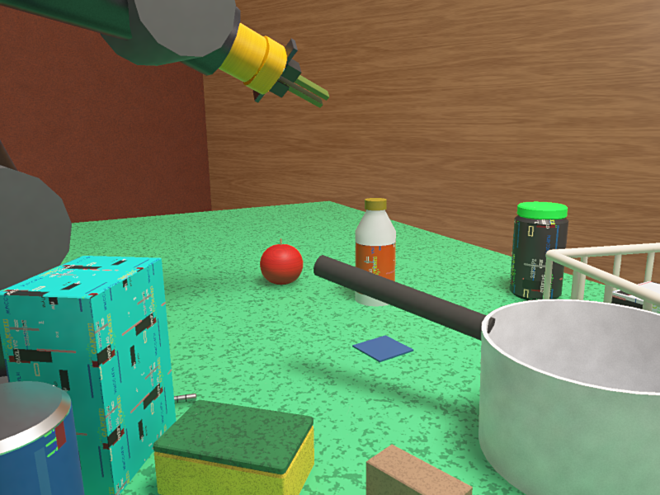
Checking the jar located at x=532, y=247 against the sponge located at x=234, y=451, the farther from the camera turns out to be the jar.
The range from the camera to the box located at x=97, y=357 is 34.4 centimetres.
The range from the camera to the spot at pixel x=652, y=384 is 44.9 centimetres.
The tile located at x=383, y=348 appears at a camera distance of 60.1 centimetres.
